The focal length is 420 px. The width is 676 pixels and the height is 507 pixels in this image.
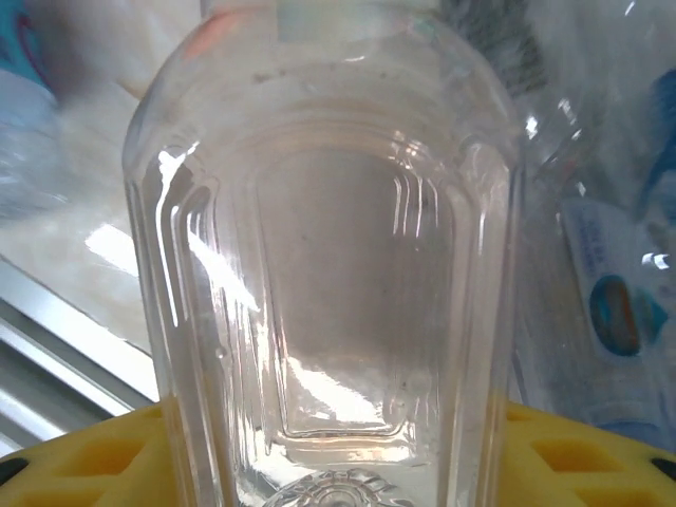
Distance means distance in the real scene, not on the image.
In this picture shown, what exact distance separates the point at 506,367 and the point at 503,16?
12.6 centimetres

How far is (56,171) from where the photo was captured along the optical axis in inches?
6.24

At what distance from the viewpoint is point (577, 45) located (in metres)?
0.143

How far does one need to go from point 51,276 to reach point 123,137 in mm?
62

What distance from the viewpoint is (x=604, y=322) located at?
0.151 meters

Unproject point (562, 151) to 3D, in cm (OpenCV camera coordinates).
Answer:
(8.0, -3.8, 14.7)

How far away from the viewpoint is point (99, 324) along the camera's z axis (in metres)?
0.163

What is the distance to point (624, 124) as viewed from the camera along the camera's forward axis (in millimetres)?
145

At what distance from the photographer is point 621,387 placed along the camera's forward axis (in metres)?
0.152

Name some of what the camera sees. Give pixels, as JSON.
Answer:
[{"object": "clear bottle", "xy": [327, 264]}]

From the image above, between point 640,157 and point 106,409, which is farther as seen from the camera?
point 106,409

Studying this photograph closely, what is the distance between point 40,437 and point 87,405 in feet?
0.079

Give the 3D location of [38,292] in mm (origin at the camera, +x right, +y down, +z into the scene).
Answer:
(-120, 14, 164)

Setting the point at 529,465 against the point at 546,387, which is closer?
the point at 529,465

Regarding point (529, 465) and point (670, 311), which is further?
point (670, 311)

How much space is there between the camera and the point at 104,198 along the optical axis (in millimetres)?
159

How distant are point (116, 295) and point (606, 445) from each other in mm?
162

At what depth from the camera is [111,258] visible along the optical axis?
6.33 inches
